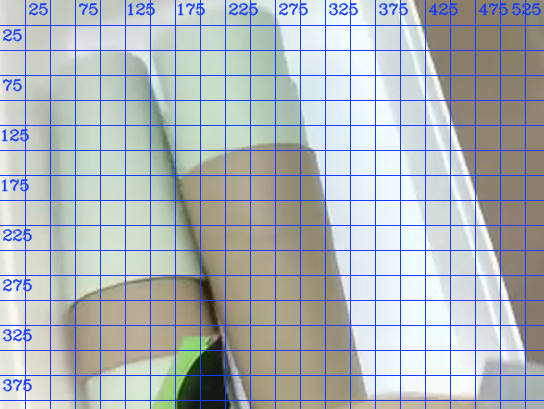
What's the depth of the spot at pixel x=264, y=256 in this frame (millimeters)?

385 millimetres

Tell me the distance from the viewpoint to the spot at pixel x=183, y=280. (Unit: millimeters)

395 millimetres

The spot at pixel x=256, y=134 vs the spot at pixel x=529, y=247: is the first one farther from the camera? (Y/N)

N

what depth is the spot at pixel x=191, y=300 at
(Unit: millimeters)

392 millimetres

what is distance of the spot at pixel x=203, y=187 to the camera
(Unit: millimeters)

406 millimetres

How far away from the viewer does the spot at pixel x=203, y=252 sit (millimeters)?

407 millimetres

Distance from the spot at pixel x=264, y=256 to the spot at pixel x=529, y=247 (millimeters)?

261 millimetres

